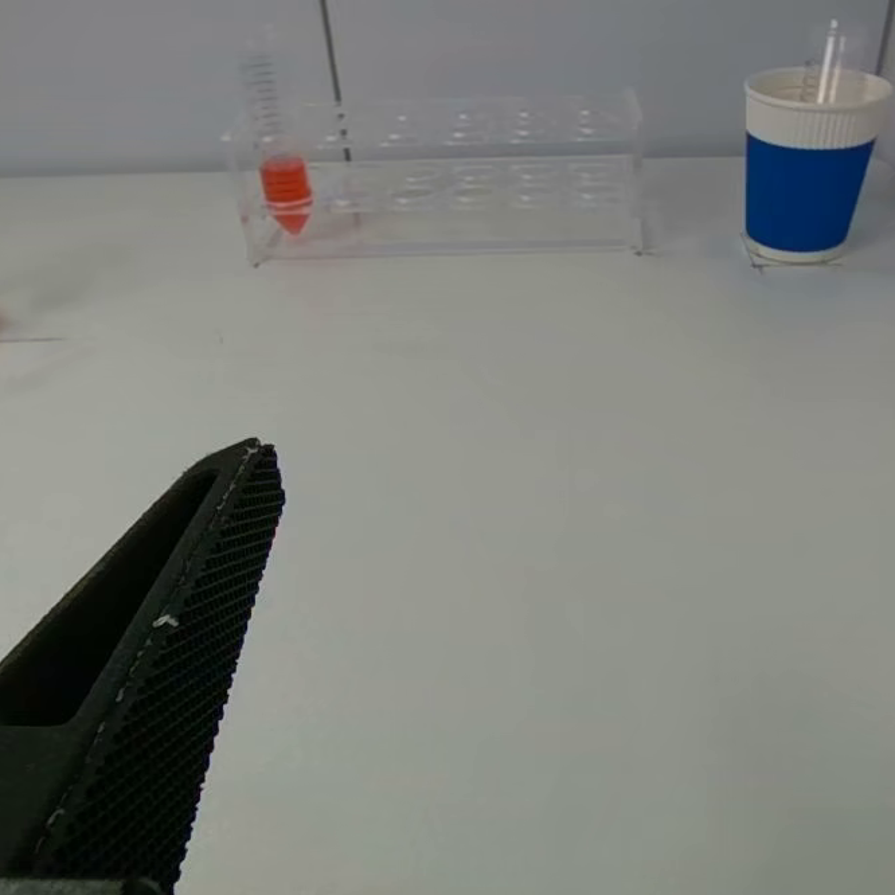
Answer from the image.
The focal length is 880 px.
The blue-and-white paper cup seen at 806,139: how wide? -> 6.3 centimetres
